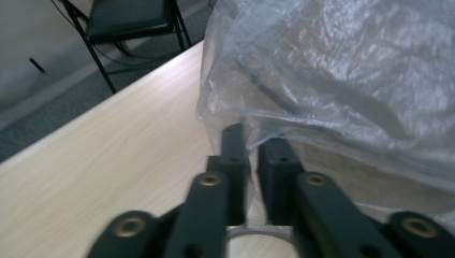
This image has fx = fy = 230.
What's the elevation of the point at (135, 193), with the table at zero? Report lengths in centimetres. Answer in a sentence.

Its height is 0.0 cm.

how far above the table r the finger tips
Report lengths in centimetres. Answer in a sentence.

I'd estimate 23.1 cm.

